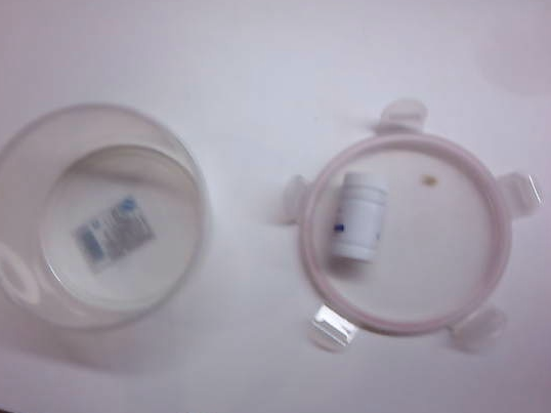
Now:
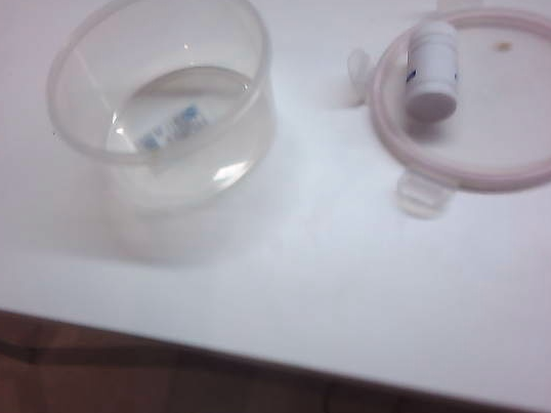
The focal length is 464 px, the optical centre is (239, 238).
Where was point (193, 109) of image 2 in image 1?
[131, 201]
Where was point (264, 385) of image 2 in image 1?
hidden
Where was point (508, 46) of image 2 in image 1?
[435, 182]
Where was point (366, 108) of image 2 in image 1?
[296, 228]
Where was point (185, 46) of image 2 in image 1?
[122, 126]
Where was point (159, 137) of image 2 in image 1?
[96, 231]
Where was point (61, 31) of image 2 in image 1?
out of view
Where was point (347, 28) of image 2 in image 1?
[291, 124]
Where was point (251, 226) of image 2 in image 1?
[184, 342]
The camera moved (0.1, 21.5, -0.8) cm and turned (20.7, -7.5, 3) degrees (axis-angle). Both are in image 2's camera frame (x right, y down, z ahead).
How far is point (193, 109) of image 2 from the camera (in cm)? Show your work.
In image 1: (131, 201)
Lens distortion: small
Corrected for the turn = (131, 201) rotated by (-20.7, 7.5, -3) degrees = (194, 376)
Shift in y = 376 - 109 = 267 px
Pixels from centre = 376 - 238 = 138 px
Depth = (focal length × move down - pixels from centre × move ahead) / shift = (464 × 21.5 - 138 × (-0.8)) / 267 = (9976 - (-110.4)) / 267 = 10086.4 / 267 = 37.8 cm
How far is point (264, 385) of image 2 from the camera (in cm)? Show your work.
In image 1: hidden, so can't triangulate
Estimated depth ≈ 100.4 cm
